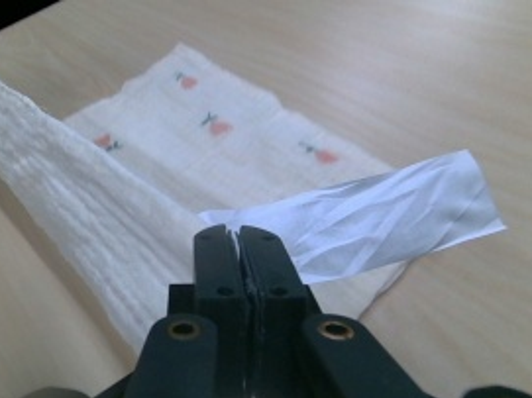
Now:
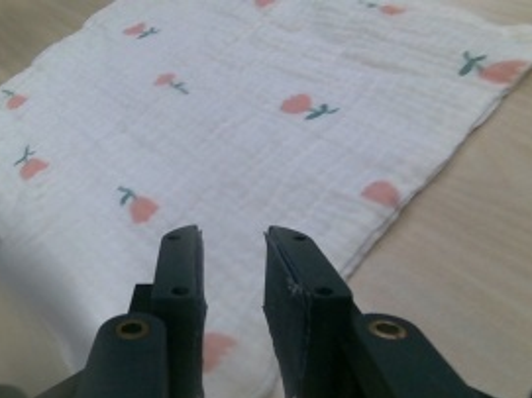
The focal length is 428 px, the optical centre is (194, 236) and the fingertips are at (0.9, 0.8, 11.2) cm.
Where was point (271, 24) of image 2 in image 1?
[221, 154]
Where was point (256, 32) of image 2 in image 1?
[207, 161]
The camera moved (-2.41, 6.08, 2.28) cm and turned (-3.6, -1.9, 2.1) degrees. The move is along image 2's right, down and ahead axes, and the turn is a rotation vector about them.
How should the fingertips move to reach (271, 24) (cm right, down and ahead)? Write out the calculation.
Match in image 1: (221, 154)
Lens distortion: small
Corrected for the turn = (221, 154) rotated by (3.6, 1.9, -2.1) degrees = (232, 124)
Disparity in y = 124 - 24 = 100 px
Pixels from centre = 124 - 236 = -112 px
Depth = (focal length * move down - pixels from centre * move ahead) / disparity = (428 * 6.08 - (-112) * 2.28) / 100 = (2602.24 - (-255.36)) / 100 = 2857.6 / 100 = 28.6 cm
Right of the camera = (x - centre x) * depth / focal length = (271 - 194) * 28.6 / 428 = 5.1 cm
Down from the camera = (y - centre y) * depth / focal length = (24 - 236) * 28.6 / 428 = -14.2 cm
From the fingertips = (right, down, depth) - fingertips = (5.1, -14.2, 28.6) - (0.9, 0.8, 11.2) = (4.2, -15.0, 17.4) cm
If I closed now, would that point be between the fingertips? no
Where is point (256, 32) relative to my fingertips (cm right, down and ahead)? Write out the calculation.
Match in image 1: (207, 161)
Lens distortion: small
Corrected for the turn = (207, 161) rotated by (3.6, 1.9, -2.1) degrees = (218, 132)
Disparity in y = 132 - 32 = 100 px
Pixels from centre = 132 - 236 = -104 px
Depth = (focal length * move down - pixels from centre * move ahead) / disparity = (428 * 6.08 - (-104) * 2.28) / 100 = (2602.24 - (-237.12)) / 100 = 2839.36 / 100 = 28.4 cm
Right of the camera ~ 4.1 cm
Down from the camera ~ -13.7 cm
From the fingertips = (right, down, depth) - fingertips = (4.1, -13.7, 28.4) - (0.9, 0.8, 11.2) = (3.2, -14.5, 17.2) cm
If I closed now, would that point be between the fingertips? no
